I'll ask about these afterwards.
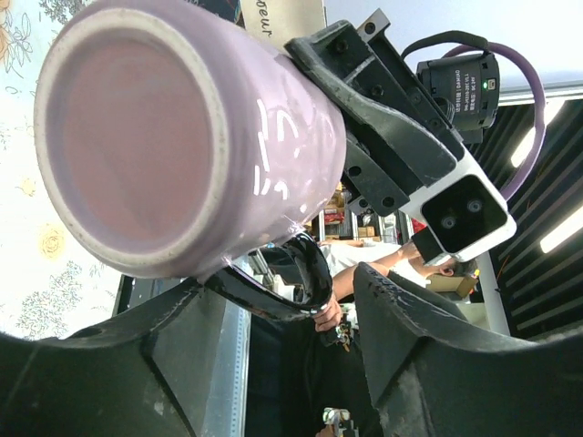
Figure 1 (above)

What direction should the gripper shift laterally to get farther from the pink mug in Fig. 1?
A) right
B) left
A
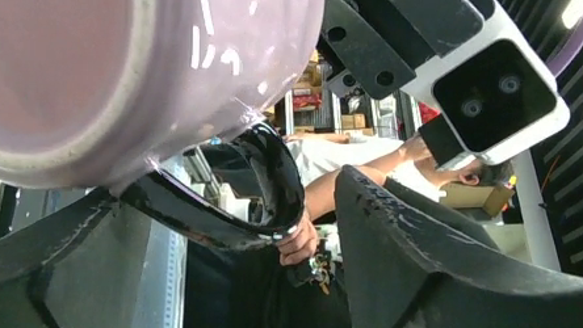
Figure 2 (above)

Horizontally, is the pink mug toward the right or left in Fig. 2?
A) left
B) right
A
